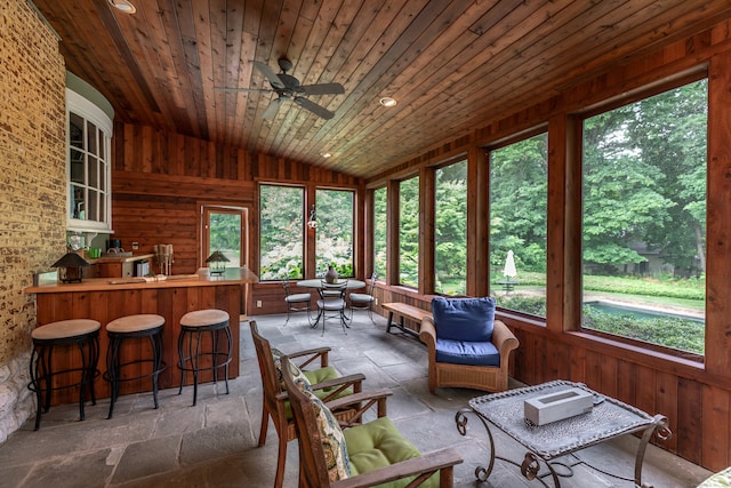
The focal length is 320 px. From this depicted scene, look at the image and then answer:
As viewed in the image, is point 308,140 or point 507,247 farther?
point 308,140

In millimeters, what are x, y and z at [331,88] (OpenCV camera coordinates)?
(-289, -1332, 2750)

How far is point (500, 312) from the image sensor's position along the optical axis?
3.76 m

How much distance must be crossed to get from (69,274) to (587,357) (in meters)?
4.72

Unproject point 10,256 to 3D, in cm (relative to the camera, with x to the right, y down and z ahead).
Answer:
(-282, 10, 255)

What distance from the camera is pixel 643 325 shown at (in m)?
2.59

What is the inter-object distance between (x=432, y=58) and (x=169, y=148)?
5.08 m

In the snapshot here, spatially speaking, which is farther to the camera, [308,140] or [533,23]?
[308,140]

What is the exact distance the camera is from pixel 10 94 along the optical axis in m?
2.52

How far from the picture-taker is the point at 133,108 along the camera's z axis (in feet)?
15.4

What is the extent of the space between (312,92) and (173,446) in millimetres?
2964

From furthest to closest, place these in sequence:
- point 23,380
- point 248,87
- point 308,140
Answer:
point 308,140, point 248,87, point 23,380

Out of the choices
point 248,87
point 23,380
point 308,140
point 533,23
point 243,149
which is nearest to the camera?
point 533,23

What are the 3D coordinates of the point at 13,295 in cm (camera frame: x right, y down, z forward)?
(-284, 41, 258)

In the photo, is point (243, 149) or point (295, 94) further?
point (243, 149)

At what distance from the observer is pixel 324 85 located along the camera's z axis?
8.80 feet

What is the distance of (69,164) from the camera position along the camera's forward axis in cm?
354

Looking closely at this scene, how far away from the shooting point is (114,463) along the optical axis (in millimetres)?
2078

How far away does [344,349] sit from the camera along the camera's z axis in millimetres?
4387

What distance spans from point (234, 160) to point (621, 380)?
640 centimetres

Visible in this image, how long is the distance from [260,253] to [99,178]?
278 cm

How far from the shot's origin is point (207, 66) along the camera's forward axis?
10.5 feet

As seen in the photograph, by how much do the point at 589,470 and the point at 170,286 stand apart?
3691 millimetres
